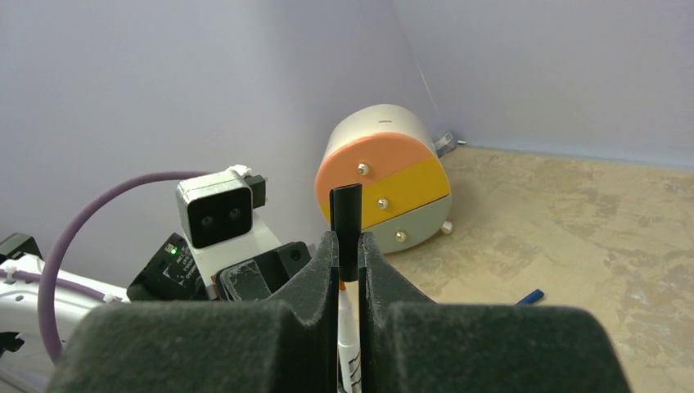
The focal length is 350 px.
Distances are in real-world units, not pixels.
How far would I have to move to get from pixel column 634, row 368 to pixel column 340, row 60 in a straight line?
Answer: 0.719 metres
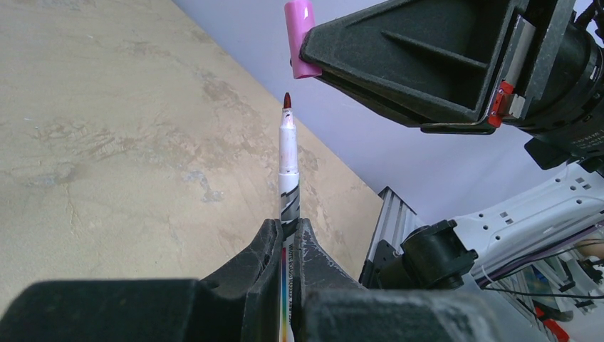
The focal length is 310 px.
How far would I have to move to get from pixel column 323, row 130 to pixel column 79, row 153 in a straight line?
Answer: 0.498 metres
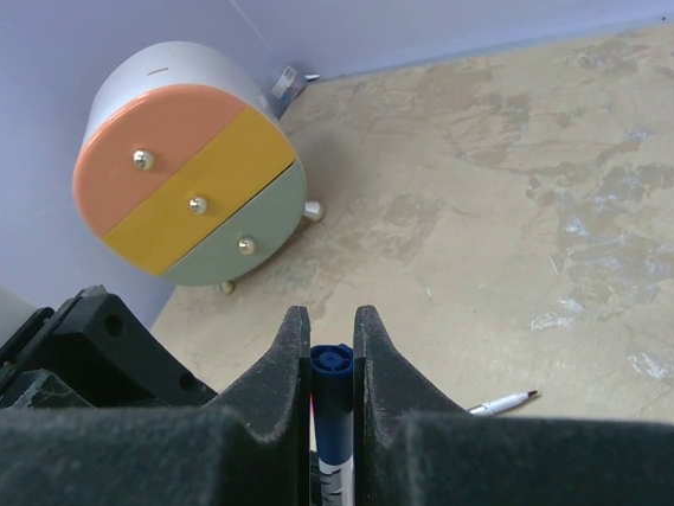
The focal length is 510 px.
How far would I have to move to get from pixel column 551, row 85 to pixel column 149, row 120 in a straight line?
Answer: 0.409 metres
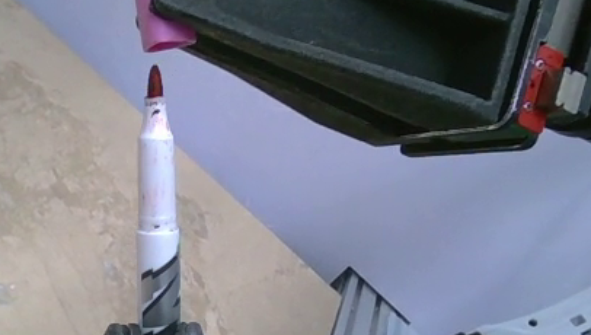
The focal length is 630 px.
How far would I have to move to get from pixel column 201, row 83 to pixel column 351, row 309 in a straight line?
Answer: 0.305 metres
